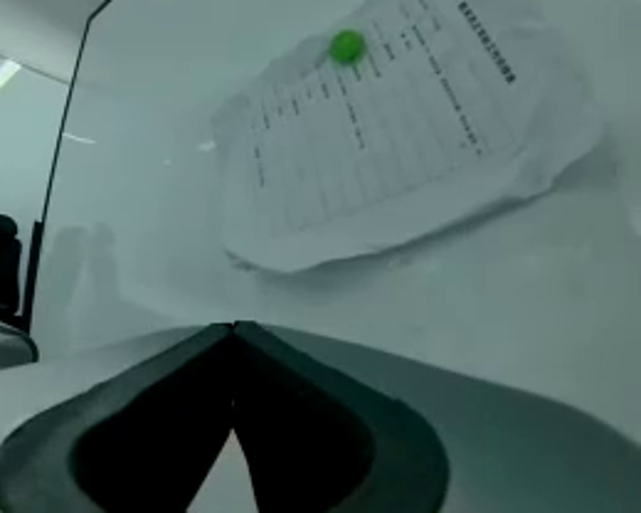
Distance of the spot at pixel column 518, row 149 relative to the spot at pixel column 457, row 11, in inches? 4.7
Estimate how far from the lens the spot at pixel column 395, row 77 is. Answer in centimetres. 27.4
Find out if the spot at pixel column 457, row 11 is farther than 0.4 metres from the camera No
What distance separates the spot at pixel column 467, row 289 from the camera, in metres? 0.243
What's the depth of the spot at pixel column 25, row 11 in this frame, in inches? 70.6
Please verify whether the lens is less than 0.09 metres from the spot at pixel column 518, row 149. No
